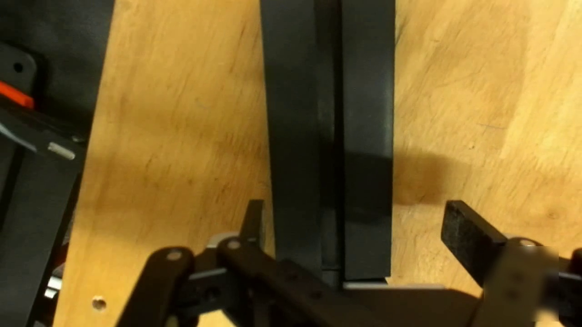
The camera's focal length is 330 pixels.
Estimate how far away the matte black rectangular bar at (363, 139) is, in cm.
16.5
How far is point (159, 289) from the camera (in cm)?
9.1
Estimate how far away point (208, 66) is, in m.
0.178
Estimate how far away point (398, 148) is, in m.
0.186
